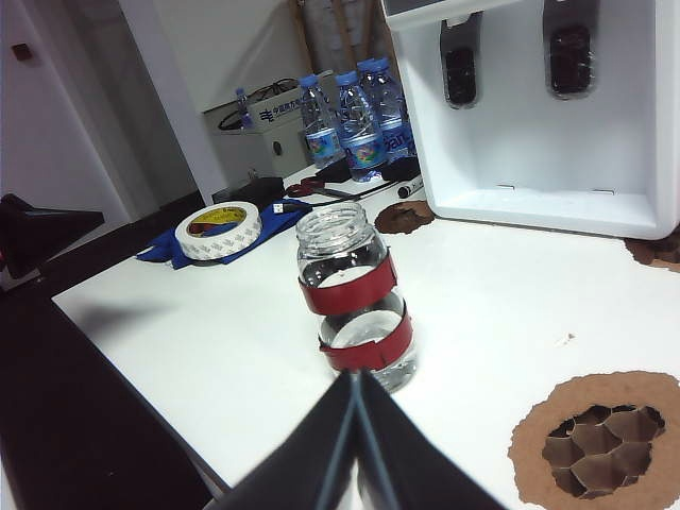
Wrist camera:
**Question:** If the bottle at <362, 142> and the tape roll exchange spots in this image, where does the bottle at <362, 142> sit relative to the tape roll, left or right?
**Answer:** left

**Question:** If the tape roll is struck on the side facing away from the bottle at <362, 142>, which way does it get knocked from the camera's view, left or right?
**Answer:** right

